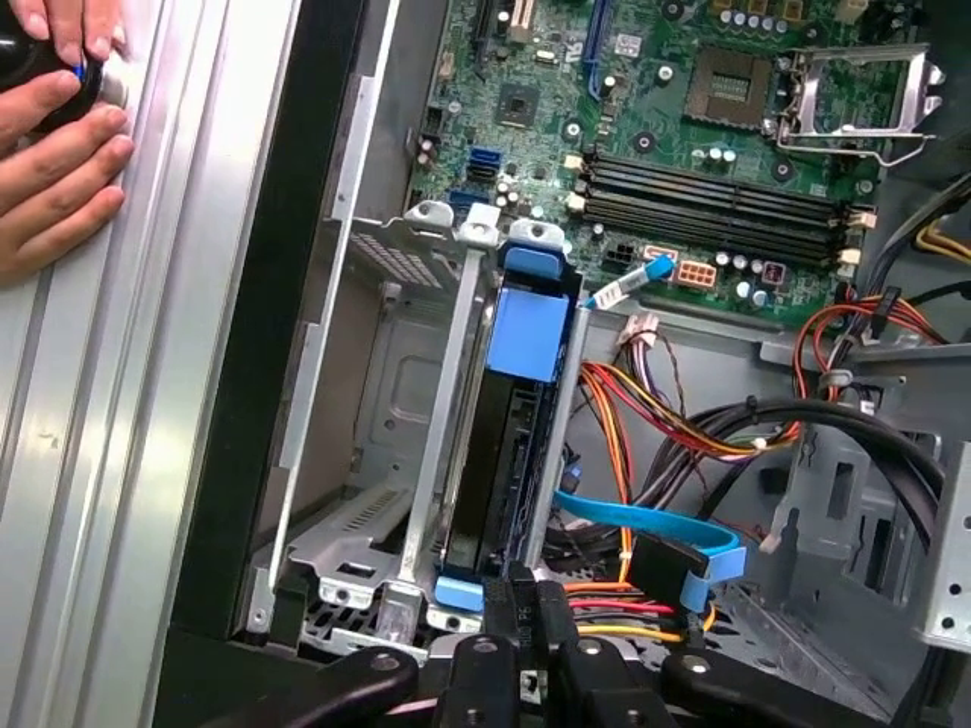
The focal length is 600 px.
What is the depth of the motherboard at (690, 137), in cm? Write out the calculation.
Actual size ≈ 24.5 cm
Edges: (432, 92), (881, 171)
Apparent size = √((881 - 432)² + (171 - 92)²) = 456 px
Distance = focal length × actual size / apparent size = 600 × 24.5 / 456 = 32.2 cm
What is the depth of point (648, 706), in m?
0.088
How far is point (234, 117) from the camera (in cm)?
35.6
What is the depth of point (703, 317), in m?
0.330
